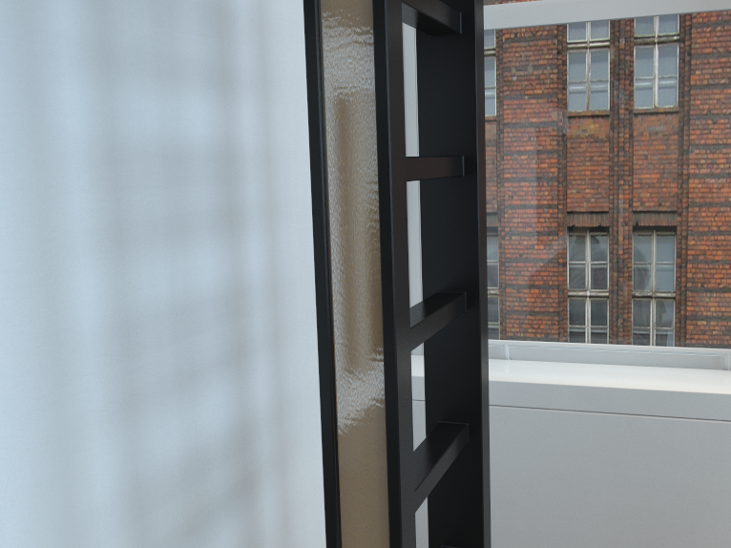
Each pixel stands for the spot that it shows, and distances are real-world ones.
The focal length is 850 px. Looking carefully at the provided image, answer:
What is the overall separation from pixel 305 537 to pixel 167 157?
1.11 m

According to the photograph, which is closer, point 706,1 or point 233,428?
point 233,428

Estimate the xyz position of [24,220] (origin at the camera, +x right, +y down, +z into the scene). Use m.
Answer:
(-0.50, -0.08, 1.25)

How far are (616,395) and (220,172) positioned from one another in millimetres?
1390

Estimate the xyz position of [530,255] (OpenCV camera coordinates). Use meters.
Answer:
(0.56, -0.06, 2.86)

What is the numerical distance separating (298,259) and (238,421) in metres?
0.47

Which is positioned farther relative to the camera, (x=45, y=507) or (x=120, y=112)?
(x=120, y=112)

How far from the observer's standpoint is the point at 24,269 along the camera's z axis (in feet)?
4.09

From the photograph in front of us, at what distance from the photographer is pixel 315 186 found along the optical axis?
1.18 metres

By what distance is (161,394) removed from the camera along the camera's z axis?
1.58 m

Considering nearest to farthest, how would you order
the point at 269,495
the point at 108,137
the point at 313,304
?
the point at 108,137, the point at 269,495, the point at 313,304

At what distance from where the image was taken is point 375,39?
3.70ft

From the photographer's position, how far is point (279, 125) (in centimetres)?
202

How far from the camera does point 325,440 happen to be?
123 centimetres

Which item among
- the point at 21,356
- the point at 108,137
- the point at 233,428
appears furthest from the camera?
the point at 233,428

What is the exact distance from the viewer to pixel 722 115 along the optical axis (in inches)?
102

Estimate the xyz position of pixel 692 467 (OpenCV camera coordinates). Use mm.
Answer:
(949, 561, 2441)

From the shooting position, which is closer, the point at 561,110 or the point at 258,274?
the point at 258,274

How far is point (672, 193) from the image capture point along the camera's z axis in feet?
8.77

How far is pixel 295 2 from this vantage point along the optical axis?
2.10 metres

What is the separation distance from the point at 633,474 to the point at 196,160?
162 centimetres

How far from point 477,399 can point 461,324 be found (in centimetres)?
16

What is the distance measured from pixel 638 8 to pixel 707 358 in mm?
1127
